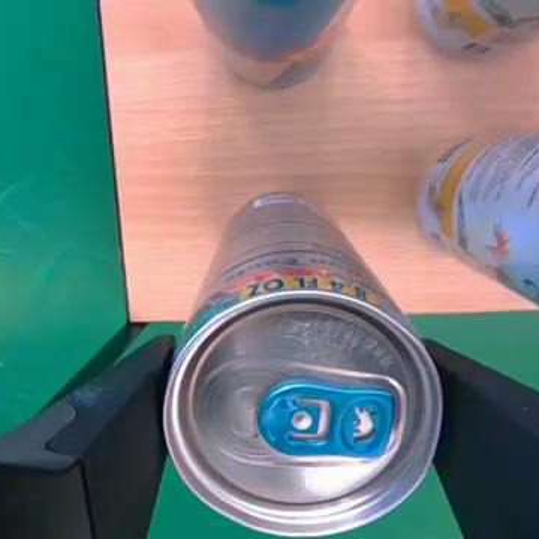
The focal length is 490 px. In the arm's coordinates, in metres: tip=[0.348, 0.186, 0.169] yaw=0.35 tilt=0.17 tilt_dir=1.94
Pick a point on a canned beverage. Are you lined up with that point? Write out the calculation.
Canned beverage: at (303, 413)
Going straight down, the gripper lands at: (294, 358)
Gap right in the image ≈ -0.001 m
Gap up in the image ≈ -0.002 m
Image right, in the arm's axes = (cos(yaw), sin(yaw)) = (cos(0.35), sin(0.35)) = (0.939, 0.343)
Image up, in the arm's axes = (-sin(yaw), cos(yaw)) = (-0.343, 0.939)
Move = gap right · image right + gap up · image up = -0.001 · (0.939, 0.343) + (-0.002) · (-0.343, 0.939) = (0.000, -0.002) m
Target = tip + move = (0.348, 0.186) + (0.000, -0.002) = (0.348, 0.184) m
Length of the move = √(0.000² + (-0.002)²) = 0.002 m
Lined up (within 0.02 m)? 0.002 < 0.02, so yes
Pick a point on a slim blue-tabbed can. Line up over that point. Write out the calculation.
Slim blue-tabbed can: at (273, 35)
Going straight down, the gripper lands at: (294, 358)
Gap right in the image ≈ -0.004 m
Gap up in the image ≈ 0.077 m
Image right, in the arm's axes = (cos(yaw), sin(yaw)) = (cos(0.35), sin(0.35)) = (0.939, 0.343)
Image up, in the arm's axes = (-sin(yaw), cos(yaw)) = (-0.343, 0.939)
Move = gap right · image right + gap up · image up = -0.004 · (0.939, 0.343) + 0.077 · (-0.343, 0.939) = (-0.030, 0.071) m
Target = tip + move = (0.348, 0.186) + (-0.030, 0.071) = (0.318, 0.257) m
Length of the move = √((-0.030)² + 0.071²) = 0.077 m
Lined up before moving (within 0.02 m)? 0.077 ≥ 0.02, so no
